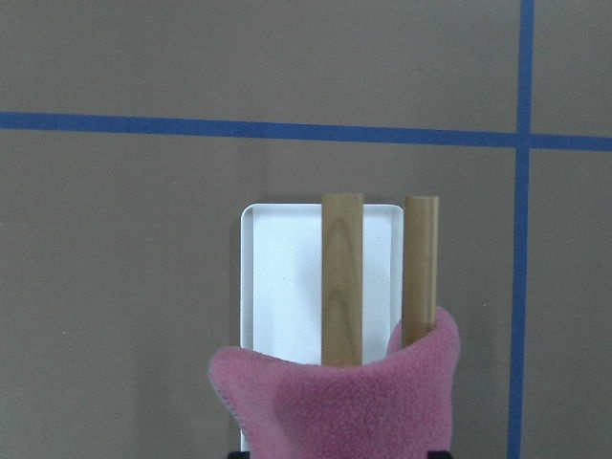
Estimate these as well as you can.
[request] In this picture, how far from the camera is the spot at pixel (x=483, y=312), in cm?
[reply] Somewhere near 30.9 centimetres.
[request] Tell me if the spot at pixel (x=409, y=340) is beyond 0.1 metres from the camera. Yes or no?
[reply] yes
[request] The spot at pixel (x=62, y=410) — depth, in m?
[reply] Roughly 0.275 metres from the viewpoint.
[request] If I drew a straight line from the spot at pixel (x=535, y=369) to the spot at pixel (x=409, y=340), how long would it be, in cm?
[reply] Somewhere around 18.1 centimetres.
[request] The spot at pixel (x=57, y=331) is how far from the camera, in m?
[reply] 0.273 metres from the camera.
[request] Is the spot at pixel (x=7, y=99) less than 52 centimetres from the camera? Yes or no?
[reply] yes
